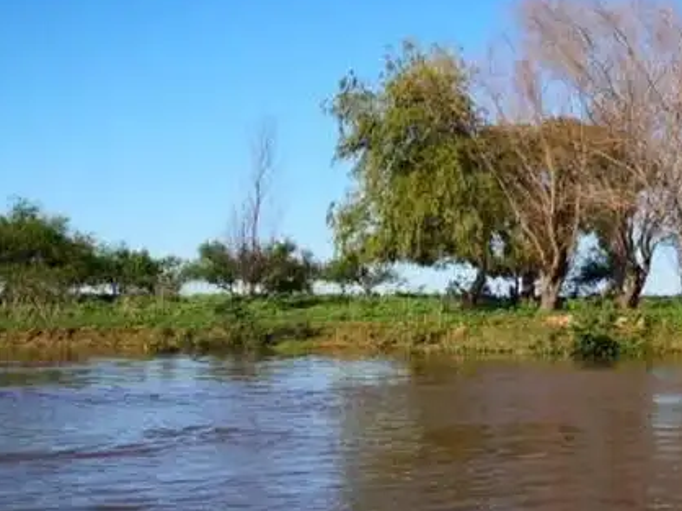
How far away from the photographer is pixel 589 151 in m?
37.7

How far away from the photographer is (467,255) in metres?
42.6

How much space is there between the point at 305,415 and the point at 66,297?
24791mm

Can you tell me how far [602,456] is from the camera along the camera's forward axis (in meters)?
12.9

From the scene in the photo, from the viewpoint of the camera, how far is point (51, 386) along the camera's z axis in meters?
22.2

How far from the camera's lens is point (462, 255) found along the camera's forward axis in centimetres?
4281

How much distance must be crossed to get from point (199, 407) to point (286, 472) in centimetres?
650

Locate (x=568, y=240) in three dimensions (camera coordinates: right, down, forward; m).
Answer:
(8.55, -0.53, 41.75)

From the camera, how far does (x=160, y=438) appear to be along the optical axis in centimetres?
1502

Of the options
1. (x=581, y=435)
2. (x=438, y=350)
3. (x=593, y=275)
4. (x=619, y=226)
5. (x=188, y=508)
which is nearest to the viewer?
(x=188, y=508)

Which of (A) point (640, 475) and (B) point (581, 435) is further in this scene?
(B) point (581, 435)

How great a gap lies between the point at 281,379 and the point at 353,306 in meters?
16.8

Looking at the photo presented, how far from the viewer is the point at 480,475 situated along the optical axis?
1193cm

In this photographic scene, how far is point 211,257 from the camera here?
2594 inches

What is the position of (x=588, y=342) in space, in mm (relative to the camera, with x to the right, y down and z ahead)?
(6134, 2146, 27699)

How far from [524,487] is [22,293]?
95.7ft

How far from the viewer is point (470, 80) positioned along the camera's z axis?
42.2 m

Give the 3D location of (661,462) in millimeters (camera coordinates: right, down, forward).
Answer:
(3540, 2285, 12347)

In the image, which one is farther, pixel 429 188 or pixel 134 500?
pixel 429 188

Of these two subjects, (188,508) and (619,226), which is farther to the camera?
(619,226)

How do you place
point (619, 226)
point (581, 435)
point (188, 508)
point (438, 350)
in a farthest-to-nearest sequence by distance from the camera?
point (619, 226)
point (438, 350)
point (581, 435)
point (188, 508)

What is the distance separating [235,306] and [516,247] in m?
12.7

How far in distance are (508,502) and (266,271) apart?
150 ft
